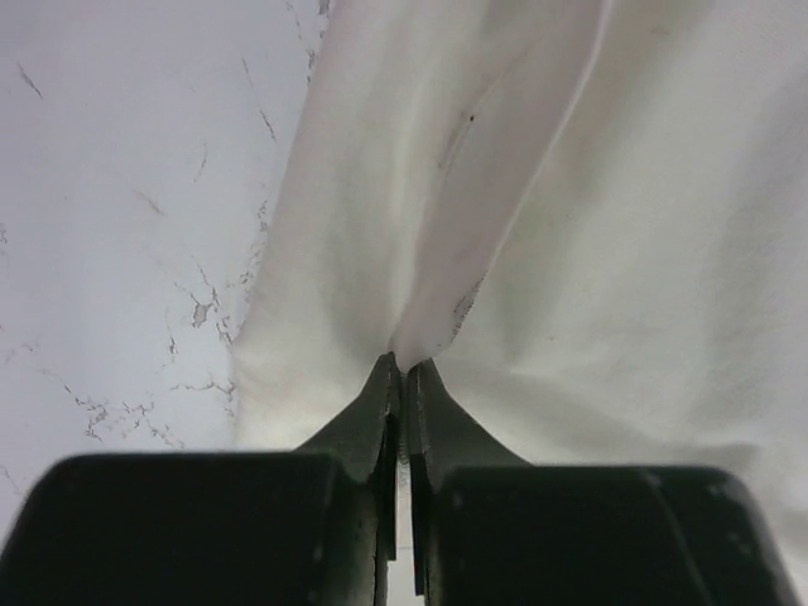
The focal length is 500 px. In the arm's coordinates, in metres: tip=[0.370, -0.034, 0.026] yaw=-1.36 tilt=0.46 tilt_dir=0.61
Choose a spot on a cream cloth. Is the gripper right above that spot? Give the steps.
Cream cloth: pixel (436, 284)
Going straight down, the gripper lands at: (413, 343)
Error right in the picture ≈ 0.008 m
Error up in the picture ≈ 0.025 m
Picture right, in the arm's axes = (cos(yaw), sin(yaw)) = (cos(-1.36), sin(-1.36)) = (0.209, -0.978)
Picture up, in the arm's axes = (-sin(yaw), cos(yaw)) = (0.978, 0.209)
Move = error right × picture right + error up × picture up = 0.008 × (0.209, -0.978) + 0.025 × (0.978, 0.209) = (0.026, -0.003) m
New position = tip + move = (0.370, -0.034) + (0.026, -0.003) = (0.396, -0.037) m
Distance to move = √(0.026² + (-0.003)²) = 0.026 m
Lined up (within 0.02 m)? 0.026 ≥ 0.02, so no
